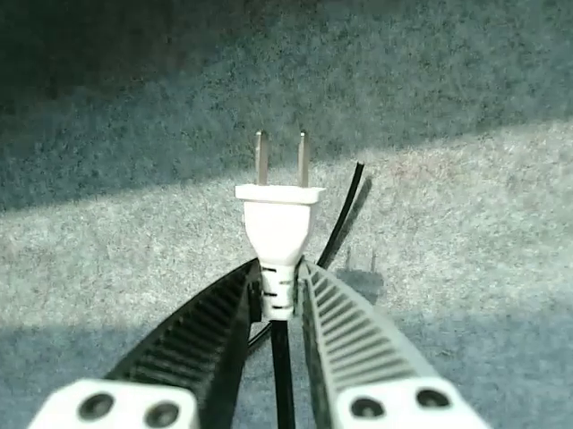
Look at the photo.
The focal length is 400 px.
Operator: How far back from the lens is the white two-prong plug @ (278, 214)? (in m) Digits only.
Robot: 0.125
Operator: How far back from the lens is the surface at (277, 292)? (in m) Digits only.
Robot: 0.130
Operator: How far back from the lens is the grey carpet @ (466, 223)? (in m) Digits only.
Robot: 0.193
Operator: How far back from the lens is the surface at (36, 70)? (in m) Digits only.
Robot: 0.249
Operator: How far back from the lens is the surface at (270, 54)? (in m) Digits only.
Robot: 0.214
